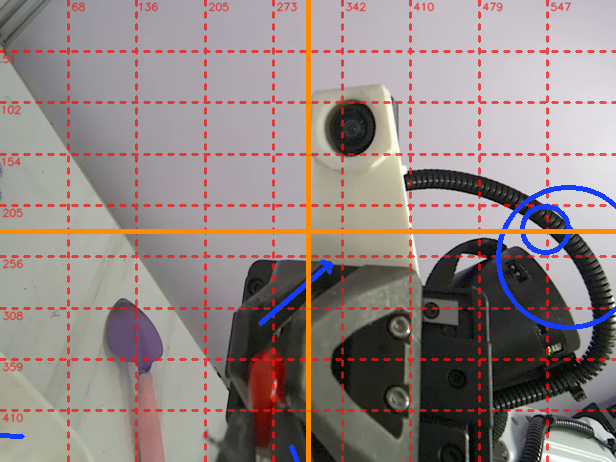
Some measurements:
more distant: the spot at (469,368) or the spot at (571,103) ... spot at (571,103)
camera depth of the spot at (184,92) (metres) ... 0.648
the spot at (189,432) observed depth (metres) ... 0.568
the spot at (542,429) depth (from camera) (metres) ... 0.340
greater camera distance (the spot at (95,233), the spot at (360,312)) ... spot at (95,233)
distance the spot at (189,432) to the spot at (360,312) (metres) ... 0.526
